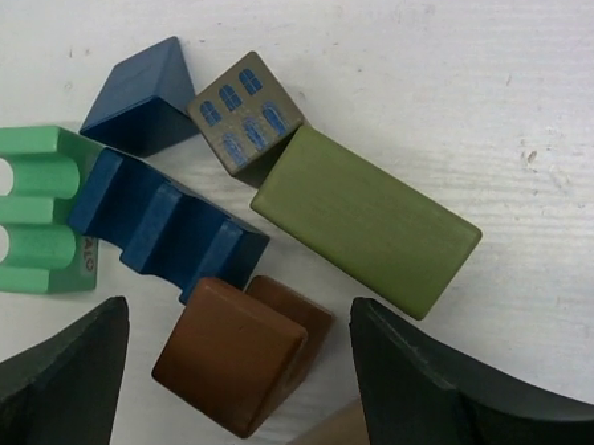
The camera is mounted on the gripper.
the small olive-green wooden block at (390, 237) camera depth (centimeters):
14.2
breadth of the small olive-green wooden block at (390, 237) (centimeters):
2.9
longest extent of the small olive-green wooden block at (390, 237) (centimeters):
5.8
